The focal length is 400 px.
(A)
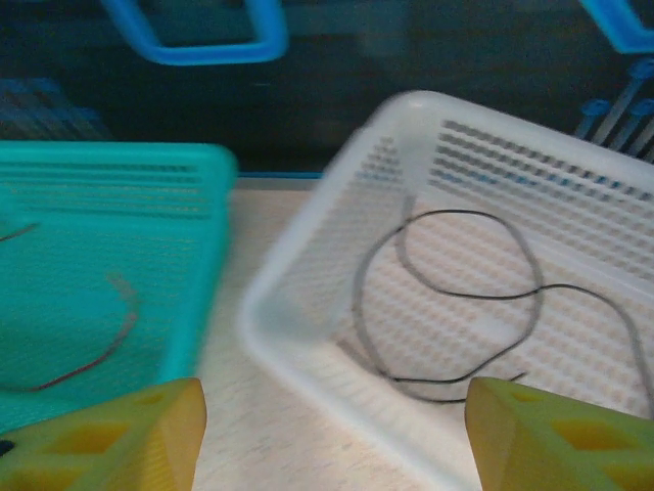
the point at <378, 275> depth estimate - 385 mm
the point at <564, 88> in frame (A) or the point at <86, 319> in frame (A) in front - The point at <564, 88> in frame (A)
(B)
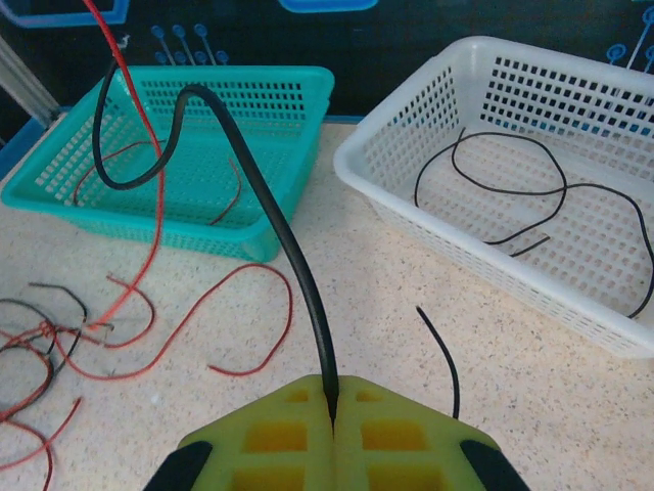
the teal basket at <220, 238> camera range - 362 mm
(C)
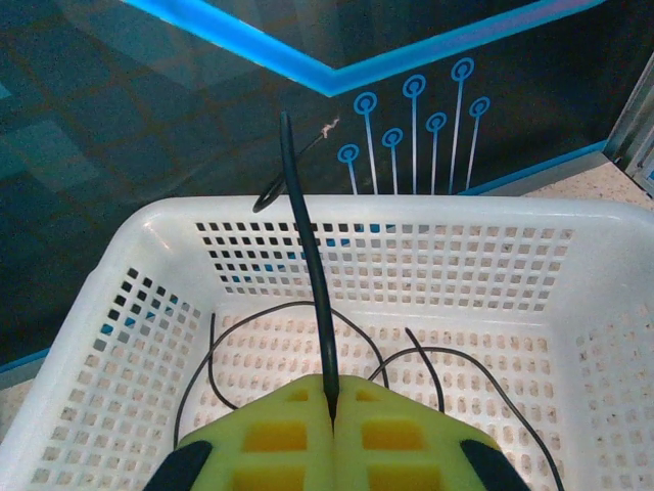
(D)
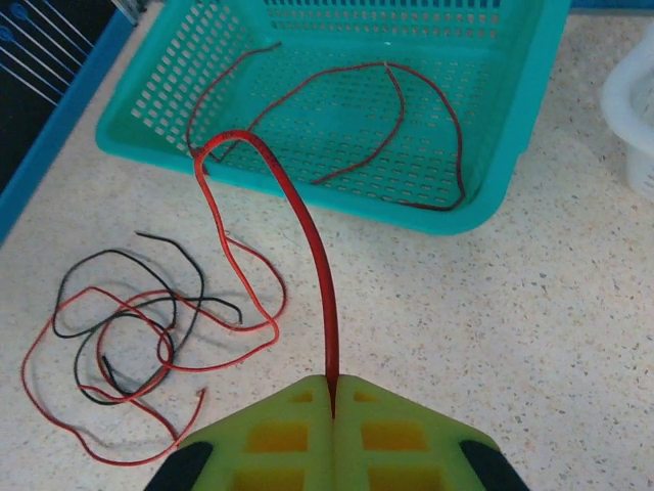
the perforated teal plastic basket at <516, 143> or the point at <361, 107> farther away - The point at <361, 107>
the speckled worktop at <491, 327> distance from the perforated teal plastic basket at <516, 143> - 139 mm
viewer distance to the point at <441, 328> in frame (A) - 355 mm
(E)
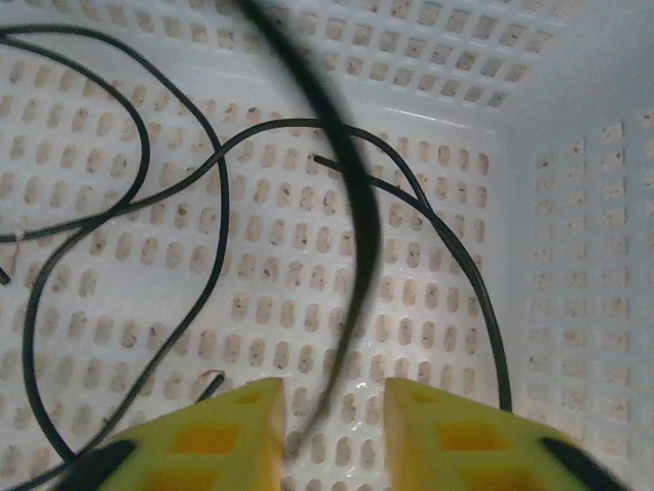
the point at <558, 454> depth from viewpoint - 59 mm
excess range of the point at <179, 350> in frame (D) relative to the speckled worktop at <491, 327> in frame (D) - 76 mm
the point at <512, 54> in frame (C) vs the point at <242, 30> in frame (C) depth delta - 67 mm
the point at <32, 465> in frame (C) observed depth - 208 mm
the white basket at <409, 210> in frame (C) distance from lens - 247 mm
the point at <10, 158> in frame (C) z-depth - 231 mm
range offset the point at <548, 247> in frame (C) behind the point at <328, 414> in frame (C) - 174 mm
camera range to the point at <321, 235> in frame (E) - 163 mm
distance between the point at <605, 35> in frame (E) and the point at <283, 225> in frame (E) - 130 mm
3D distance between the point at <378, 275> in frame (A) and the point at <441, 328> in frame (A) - 76 mm
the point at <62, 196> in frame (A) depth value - 442 mm
